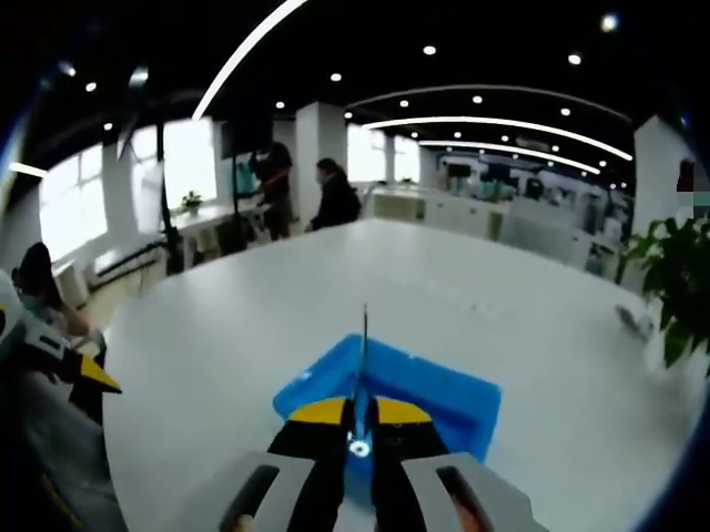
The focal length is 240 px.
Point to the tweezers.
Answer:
(364, 350)

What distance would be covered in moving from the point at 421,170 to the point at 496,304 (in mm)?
6162

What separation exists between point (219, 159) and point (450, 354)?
4.496m

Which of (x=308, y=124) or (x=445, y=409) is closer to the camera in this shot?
(x=445, y=409)

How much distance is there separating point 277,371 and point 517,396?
0.295m

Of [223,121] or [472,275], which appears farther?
[223,121]

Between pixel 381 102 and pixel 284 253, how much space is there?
4.438 m

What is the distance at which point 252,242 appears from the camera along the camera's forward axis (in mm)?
2159

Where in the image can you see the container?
[448,398]

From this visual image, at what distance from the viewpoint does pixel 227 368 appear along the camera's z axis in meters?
0.260

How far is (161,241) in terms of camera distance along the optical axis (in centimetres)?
52.3

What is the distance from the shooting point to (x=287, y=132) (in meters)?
3.786

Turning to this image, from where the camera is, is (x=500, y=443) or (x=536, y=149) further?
(x=536, y=149)

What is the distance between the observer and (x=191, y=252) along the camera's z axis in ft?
5.545

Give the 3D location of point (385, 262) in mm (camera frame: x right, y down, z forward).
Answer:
(69, -54, 596)

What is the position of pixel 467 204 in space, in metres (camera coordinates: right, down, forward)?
(1.188, -0.858, 2.262)

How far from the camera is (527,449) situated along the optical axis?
5.68 inches

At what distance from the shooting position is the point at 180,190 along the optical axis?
285.7 centimetres

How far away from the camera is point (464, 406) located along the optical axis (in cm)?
19.2
